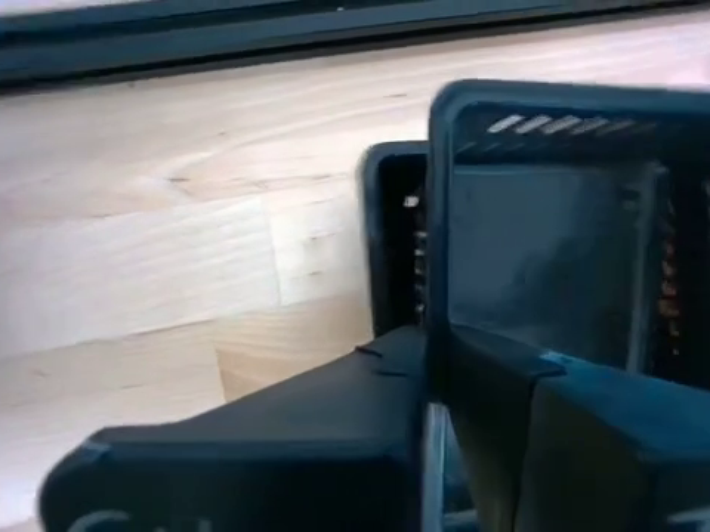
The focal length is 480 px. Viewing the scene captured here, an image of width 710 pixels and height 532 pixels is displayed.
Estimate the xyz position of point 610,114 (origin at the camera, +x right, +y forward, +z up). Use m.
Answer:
(0.060, 0.108, 0.036)

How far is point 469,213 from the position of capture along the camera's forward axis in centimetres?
15.1

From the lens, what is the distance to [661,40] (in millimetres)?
193

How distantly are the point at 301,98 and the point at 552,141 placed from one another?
93mm

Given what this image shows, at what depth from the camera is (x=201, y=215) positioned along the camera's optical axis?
0.171 m

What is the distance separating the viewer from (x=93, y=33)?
0.525ft

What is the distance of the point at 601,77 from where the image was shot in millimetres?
188

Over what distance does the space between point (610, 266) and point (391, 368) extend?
0.399 feet

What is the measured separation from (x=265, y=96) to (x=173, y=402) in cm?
11.3

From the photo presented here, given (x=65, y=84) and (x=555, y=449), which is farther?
(x=65, y=84)

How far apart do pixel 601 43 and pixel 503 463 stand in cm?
19.0

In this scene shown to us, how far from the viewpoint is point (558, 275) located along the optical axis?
0.158m

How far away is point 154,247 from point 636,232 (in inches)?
6.51

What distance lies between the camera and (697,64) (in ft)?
0.638

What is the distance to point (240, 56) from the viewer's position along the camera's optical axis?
7.07 inches

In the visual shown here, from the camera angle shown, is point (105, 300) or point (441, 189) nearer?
point (441, 189)

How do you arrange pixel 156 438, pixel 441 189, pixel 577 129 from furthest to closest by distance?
pixel 577 129 → pixel 441 189 → pixel 156 438

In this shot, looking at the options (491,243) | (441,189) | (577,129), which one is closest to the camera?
(441,189)

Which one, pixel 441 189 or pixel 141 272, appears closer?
pixel 441 189

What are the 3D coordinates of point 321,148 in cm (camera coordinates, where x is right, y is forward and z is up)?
(-1.2, 17.8, 4.3)

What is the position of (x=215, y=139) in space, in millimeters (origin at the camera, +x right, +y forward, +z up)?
(-49, 173, 45)

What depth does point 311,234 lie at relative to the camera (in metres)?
0.177
